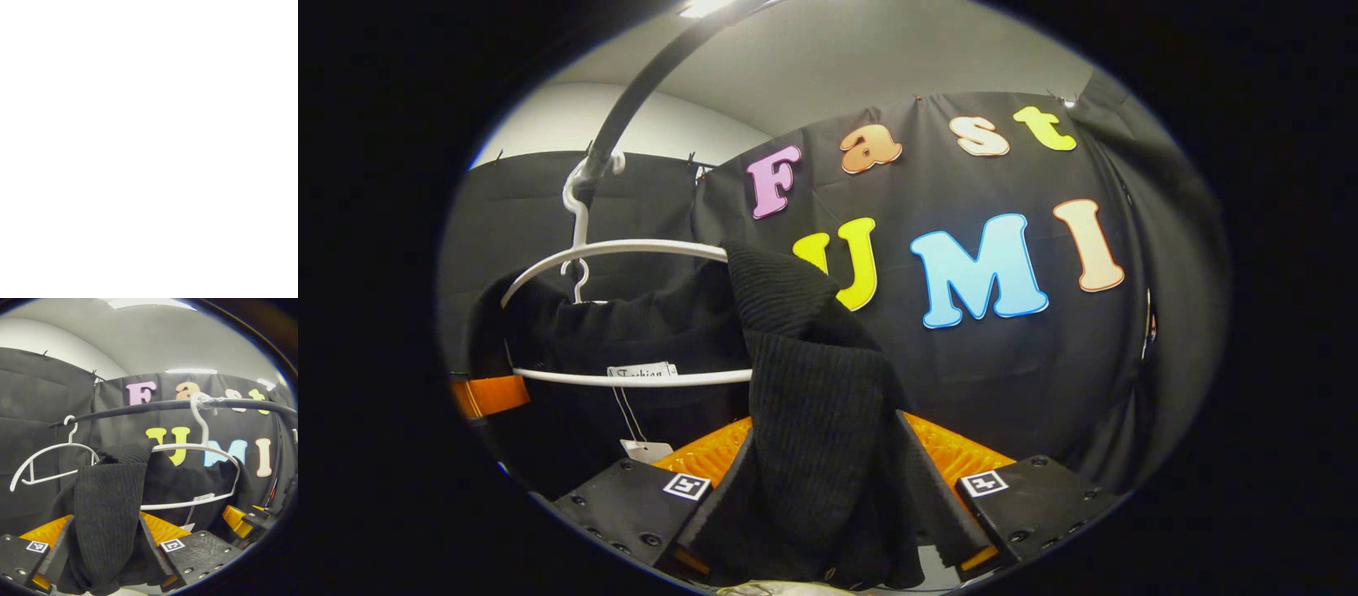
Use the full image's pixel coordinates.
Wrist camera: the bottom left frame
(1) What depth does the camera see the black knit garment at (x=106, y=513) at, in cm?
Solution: 7.7 centimetres
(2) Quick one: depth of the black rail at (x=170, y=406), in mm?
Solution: 223 millimetres
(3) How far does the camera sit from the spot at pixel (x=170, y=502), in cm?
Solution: 18.5 centimetres
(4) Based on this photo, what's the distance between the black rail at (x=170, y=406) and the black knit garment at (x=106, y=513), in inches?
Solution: 8.2 inches
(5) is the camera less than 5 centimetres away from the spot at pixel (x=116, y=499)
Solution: No
